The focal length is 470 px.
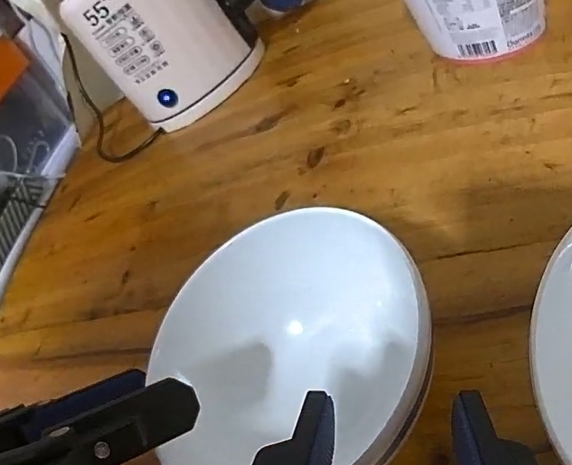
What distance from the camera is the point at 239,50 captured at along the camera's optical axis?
1.424ft

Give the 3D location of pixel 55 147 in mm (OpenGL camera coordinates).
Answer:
(-403, 152, -740)

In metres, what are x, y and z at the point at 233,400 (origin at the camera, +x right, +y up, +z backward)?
(-0.022, -0.063, -0.171)

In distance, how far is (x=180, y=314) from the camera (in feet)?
0.609

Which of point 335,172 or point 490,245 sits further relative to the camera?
point 335,172

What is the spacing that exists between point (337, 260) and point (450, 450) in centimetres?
8.3

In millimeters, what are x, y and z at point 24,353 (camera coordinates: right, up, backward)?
(-255, -103, -391)

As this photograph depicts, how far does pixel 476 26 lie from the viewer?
255mm

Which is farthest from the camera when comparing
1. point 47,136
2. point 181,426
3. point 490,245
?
point 47,136

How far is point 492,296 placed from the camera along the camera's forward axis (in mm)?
181

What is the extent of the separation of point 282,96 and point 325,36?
0.088 meters

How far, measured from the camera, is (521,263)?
0.598 ft

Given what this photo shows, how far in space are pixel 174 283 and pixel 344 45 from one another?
242 mm

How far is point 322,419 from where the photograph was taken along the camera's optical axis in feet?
0.326

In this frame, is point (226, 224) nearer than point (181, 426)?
No

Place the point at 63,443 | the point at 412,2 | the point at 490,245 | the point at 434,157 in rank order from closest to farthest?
the point at 63,443, the point at 490,245, the point at 434,157, the point at 412,2

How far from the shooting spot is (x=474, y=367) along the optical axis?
168mm

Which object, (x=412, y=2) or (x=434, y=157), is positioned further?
(x=412, y=2)

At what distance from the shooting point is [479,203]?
213 mm

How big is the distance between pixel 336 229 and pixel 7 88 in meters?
0.712

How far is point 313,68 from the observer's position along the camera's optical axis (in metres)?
0.387

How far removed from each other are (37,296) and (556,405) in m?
0.472

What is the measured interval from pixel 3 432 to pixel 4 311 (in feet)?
1.280
